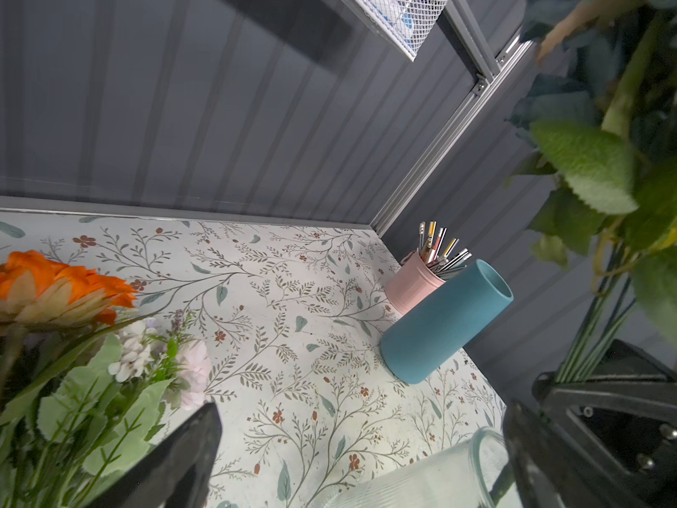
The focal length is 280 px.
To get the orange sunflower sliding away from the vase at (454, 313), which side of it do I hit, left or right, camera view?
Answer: right
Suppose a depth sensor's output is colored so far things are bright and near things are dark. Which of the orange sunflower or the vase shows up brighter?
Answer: the vase
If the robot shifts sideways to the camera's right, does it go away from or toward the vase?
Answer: toward
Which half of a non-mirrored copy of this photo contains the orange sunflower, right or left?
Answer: left
